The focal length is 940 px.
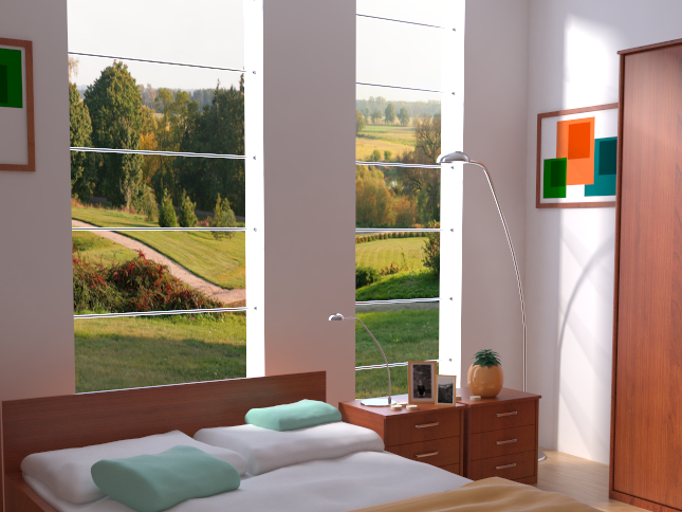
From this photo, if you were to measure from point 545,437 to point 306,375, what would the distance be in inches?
65.1

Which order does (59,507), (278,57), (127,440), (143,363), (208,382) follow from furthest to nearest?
1. (143,363)
2. (278,57)
3. (208,382)
4. (127,440)
5. (59,507)

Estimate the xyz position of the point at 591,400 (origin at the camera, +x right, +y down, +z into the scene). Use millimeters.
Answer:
(1318, 759, 4870)

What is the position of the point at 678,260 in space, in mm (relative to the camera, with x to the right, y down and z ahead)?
(1398, 20, 3856)

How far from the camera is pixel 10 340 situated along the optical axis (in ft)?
12.5

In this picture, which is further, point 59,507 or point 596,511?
point 59,507

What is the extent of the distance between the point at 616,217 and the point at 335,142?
1.38 m

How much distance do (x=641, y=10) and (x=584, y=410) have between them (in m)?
2.05

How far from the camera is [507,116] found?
17.0 feet

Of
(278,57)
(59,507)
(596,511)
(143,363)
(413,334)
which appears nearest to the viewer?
(596,511)

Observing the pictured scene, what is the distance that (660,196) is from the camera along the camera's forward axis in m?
3.94

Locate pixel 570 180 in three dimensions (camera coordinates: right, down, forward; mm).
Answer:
(1219, -400, 4978)

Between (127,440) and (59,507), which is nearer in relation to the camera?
(59,507)

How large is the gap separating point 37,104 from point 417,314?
3.71 metres

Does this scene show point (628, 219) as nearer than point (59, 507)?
No

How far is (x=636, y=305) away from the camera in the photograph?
4.05 meters

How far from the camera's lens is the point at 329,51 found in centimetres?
457

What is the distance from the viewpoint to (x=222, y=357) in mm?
6513

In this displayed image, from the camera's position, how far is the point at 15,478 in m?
3.49

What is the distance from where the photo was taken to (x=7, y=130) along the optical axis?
378cm

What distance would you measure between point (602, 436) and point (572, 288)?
0.79 metres

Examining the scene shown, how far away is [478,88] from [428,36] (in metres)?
1.94

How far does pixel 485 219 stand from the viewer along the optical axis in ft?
16.8
